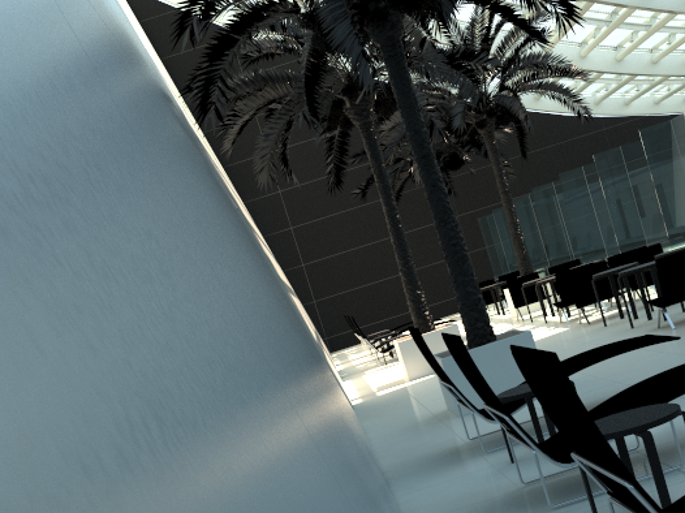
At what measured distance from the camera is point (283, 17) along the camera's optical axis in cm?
1308

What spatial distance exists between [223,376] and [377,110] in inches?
694

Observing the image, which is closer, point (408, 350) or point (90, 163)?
point (90, 163)

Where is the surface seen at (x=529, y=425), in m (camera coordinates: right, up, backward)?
(1.66, -1.49, -9.96)

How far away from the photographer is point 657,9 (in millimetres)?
24983

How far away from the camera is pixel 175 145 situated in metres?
5.80

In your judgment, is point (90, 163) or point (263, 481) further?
point (90, 163)

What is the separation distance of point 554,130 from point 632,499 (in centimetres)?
3395

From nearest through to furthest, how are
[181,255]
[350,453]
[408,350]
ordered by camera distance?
[181,255] < [350,453] < [408,350]

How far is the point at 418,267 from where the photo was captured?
37260mm

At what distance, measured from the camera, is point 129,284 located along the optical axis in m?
1.39

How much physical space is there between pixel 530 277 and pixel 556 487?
17386 mm

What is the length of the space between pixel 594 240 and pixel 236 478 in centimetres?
2277

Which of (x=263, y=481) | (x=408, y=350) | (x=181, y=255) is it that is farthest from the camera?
(x=408, y=350)

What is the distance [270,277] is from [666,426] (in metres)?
3.86

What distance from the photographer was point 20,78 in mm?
1521

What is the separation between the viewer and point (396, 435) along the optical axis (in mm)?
12000

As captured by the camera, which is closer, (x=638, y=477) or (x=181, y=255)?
(x=181, y=255)

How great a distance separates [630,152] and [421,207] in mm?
17353

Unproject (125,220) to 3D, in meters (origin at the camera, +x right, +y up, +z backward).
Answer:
(-0.33, 0.05, -1.75)

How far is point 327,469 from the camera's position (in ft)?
9.75

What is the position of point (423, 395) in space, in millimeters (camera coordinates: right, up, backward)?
(1097, -1862, -15214)

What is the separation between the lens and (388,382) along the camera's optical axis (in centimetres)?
1902
